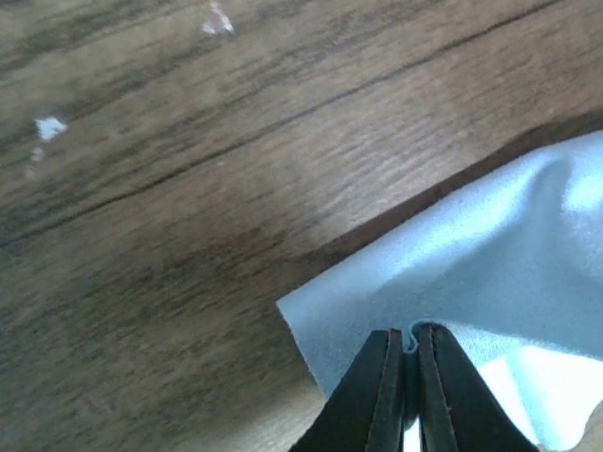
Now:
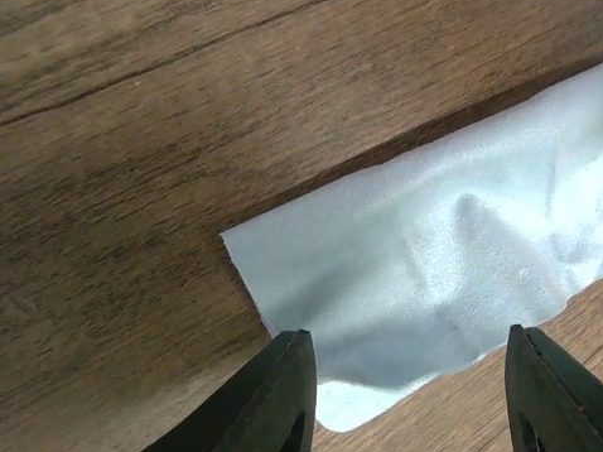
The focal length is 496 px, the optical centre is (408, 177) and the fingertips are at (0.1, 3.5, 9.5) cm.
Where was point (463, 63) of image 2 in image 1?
[562, 127]
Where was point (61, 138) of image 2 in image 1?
[139, 227]
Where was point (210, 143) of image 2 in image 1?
[294, 225]
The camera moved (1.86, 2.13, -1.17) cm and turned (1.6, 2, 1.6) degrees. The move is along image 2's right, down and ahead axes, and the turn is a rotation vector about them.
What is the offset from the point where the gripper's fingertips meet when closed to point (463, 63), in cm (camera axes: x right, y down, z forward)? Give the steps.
Same point in image 1: (562, 127)
Lens distortion: small
With the camera's turn undone = (562, 127) rotated by (-1.6, -2, -1.6) degrees = (542, 137)
Disparity in x = 542 - 463 = 79 px
Pixels from centre = 542 - 408 = 134 px
Depth = (focal length * move right - pixels from centre * move ahead) / disparity = (496 * 1.86 - 134 * (-1.17)) / 79 = (922.56 - (-156.78)) / 79 = 1079.34 / 79 = 13.7 cm
Right of the camera = (x - centre x) * depth / focal length = (463 - 408) * 13.7 / 496 = 1.5 cm
Down from the camera = (y - centre y) * depth / focal length = (63 - 177) * 13.7 / 496 = -3.1 cm
From the fingertips = (right, down, depth) - fingertips = (1.5, -3.1, 13.7) - (0.1, 3.5, 9.5) = (1.4, -6.6, 4.2) cm
Is that point where the fingertips would close? no
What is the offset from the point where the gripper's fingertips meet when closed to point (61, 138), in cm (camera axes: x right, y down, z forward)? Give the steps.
Same point in image 1: (139, 227)
Lens distortion: small
With the camera's turn undone = (139, 227) rotated by (-1.6, -2, -1.6) degrees = (117, 250)
Disparity in y = 250 - 138 = 112 px
Pixels from centre = 250 - 177 = 73 px
Depth = (focal length * move down - pixels from centre * move ahead) / disparity = (496 * 2.13 - 73 * (-1.17)) / 112 = (1056.48 - (-85.41)) / 112 = 1141.89 / 112 = 10.2 cm
Right of the camera = (x - centre x) * depth / focal length = (61 - 408) * 10.2 / 496 = -7.1 cm
Down from the camera = (y - centre y) * depth / focal length = (138 - 177) * 10.2 / 496 = -0.8 cm
From the fingertips = (right, down, depth) - fingertips = (-7.1, -0.8, 10.2) - (0.1, 3.5, 9.5) = (-7.2, -4.3, 0.7) cm
Is that point where the fingertips would close? no
